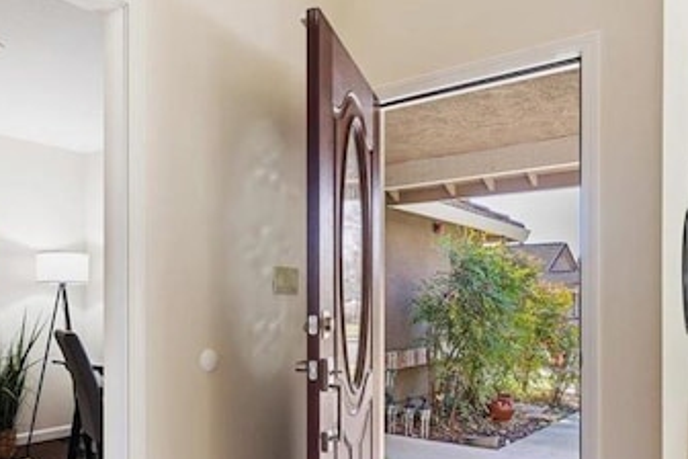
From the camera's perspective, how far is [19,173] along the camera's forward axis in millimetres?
5043

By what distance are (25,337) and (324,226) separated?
3984mm

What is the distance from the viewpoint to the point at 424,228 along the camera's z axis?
7.77m

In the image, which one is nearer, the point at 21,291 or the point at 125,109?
the point at 125,109

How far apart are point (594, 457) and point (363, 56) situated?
2.05 metres

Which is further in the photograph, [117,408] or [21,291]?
[21,291]

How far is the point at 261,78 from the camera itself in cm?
260

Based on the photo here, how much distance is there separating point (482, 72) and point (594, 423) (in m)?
1.49

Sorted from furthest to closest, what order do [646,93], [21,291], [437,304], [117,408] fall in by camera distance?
[437,304] > [21,291] > [646,93] > [117,408]

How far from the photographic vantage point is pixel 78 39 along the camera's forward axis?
3.34 meters

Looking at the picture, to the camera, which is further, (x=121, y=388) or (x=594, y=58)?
(x=594, y=58)

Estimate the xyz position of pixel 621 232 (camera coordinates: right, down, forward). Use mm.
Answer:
(1018, 24, 2334)

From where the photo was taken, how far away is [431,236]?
308 inches

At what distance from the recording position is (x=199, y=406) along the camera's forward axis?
7.00 feet

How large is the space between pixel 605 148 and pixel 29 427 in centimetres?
478

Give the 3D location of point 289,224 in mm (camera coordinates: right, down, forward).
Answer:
(-244, -13, 2687)

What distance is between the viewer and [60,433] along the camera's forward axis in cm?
507

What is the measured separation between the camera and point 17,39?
130 inches

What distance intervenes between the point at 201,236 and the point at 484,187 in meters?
4.65

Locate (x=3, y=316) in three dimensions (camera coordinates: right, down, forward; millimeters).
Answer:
(-2815, 720, 4793)

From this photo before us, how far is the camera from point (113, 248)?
1.93 m

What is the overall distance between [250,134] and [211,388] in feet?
3.38

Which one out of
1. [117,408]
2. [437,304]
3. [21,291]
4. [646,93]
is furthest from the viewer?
[437,304]
